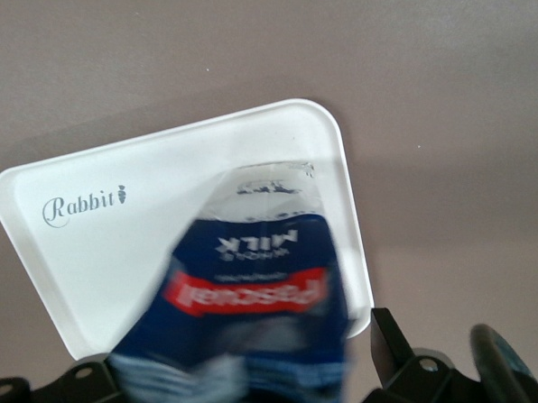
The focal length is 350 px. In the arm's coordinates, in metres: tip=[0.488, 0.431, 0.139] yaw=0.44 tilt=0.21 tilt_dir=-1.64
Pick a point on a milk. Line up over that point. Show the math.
Milk: pixel (257, 295)
Spot straight below the gripper: (293, 211)
Gap right in the image ≈ 0.000 m
Gap up in the image ≈ 0.023 m, ignoring height (the point only appears below the landing spot because of the viewpoint)
Image right, in the arm's axes = (cos(yaw), sin(yaw)) = (cos(0.44), sin(0.44)) = (0.905, 0.426)
Image up, in the arm's axes = (-sin(yaw), cos(yaw)) = (-0.426, 0.905)
Move = gap right × image right + gap up × image up = 0.000 × (0.905, 0.426) + 0.023 × (-0.426, 0.905) = (-0.010, 0.021) m
Target = tip + move = (0.488, 0.431) + (-0.010, 0.021) = (0.478, 0.452) m
Distance to move = √((-0.010)² + 0.021²) = 0.023 m
Already lined up (within 0.02 m)? 0.023 ≥ 0.02, so no
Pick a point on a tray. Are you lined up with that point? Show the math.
Tray: pixel (108, 241)
Spot straight below the gripper: (293, 211)
Gap right in the image ≈ -0.162 m
Gap up in the image ≈ -0.028 m
Image right, in the arm's axes = (cos(yaw), sin(yaw)) = (cos(0.44), sin(0.44)) = (0.905, 0.426)
Image up, in the arm's axes = (-sin(yaw), cos(yaw)) = (-0.426, 0.905)
Move = gap right × image right + gap up × image up = -0.162 × (0.905, 0.426) + (-0.028) × (-0.426, 0.905) = (-0.135, -0.094) m
Target = tip + move = (0.488, 0.431) + (-0.135, -0.094) = (0.353, 0.337) m
Distance to move = √((-0.135)² + (-0.094)²) = 0.165 m
Lined up (within 0.02 m)? 0.165 ≥ 0.02, so no
